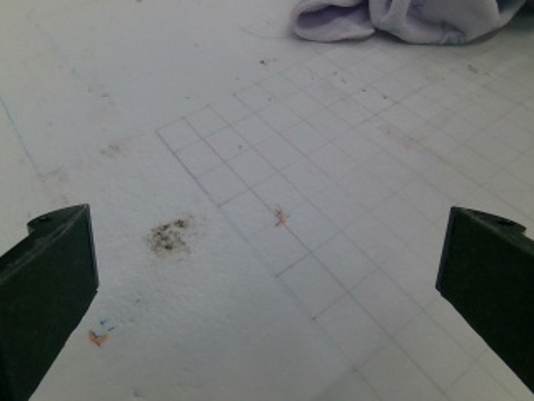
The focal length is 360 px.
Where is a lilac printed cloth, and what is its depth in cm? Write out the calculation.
Pixel: (426, 20)
Opposite edges: (292, 22), (506, 22)
Size in pixels = 506 - 292 = 214 px
Real size: about 15.7 cm
Depth = focal length * real size / size in pixels = 360 * 15.7 / 214 = 26.4 cm
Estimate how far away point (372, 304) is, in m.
0.153
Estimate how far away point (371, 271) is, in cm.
16.3
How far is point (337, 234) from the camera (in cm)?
17.5
